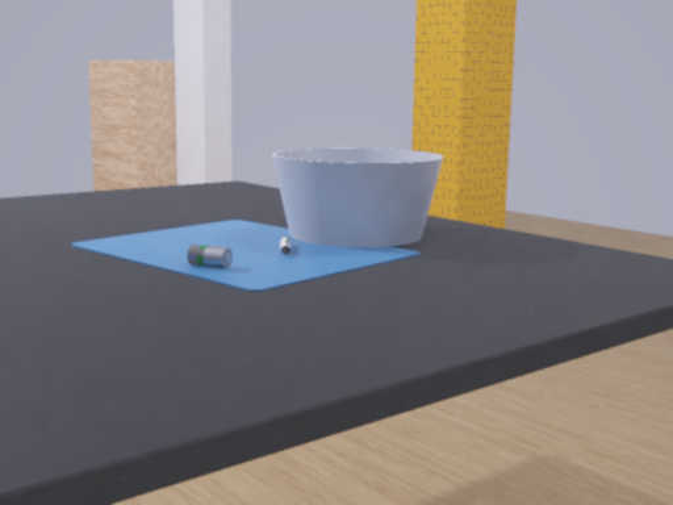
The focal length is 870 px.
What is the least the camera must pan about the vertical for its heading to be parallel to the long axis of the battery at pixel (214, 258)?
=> 67 deg
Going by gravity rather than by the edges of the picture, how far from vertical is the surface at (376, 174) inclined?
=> 12 deg
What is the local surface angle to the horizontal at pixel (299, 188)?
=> 77 deg
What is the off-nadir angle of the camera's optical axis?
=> 79 deg
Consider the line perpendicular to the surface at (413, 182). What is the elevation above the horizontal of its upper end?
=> 12 deg
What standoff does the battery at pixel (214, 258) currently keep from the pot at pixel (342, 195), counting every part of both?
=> 176 mm
